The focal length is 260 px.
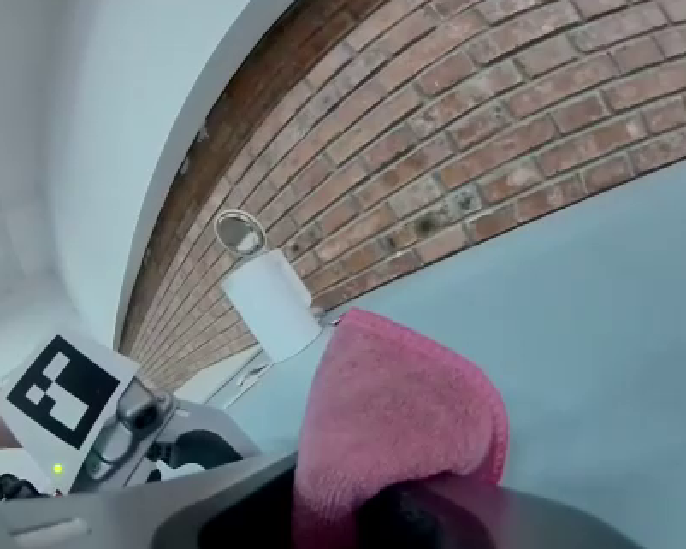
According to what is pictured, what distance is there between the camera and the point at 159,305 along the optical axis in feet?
4.26

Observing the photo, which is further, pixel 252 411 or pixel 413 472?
pixel 252 411

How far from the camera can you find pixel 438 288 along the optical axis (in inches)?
16.27

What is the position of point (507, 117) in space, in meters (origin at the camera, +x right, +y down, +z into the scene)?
(0.291, -0.292, 0.407)

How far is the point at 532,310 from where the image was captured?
0.22 metres

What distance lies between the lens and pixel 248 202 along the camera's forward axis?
73.3cm

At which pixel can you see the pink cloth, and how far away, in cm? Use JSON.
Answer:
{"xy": [385, 411], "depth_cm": 8.5}

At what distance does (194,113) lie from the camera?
59.4 centimetres

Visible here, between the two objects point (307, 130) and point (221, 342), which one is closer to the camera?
point (307, 130)

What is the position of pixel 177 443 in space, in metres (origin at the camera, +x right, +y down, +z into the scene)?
(-0.119, 0.117, 0.138)

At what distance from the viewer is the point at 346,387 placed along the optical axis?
3.75 inches

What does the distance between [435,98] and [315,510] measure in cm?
59.6

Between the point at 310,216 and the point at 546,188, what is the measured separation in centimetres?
51.5

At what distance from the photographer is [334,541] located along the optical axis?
0.06 metres

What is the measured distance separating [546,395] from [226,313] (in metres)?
1.06

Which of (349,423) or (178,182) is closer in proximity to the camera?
(349,423)

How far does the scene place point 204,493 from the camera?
0.165 feet

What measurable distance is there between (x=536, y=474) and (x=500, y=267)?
0.31 metres
